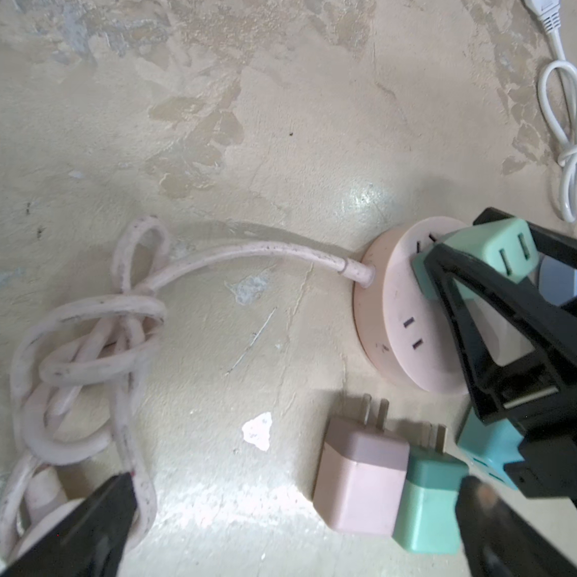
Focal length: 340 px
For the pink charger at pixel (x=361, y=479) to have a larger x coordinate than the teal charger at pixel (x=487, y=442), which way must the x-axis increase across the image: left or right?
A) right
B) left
B)
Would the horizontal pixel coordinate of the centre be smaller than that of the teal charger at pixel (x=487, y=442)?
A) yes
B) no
A)
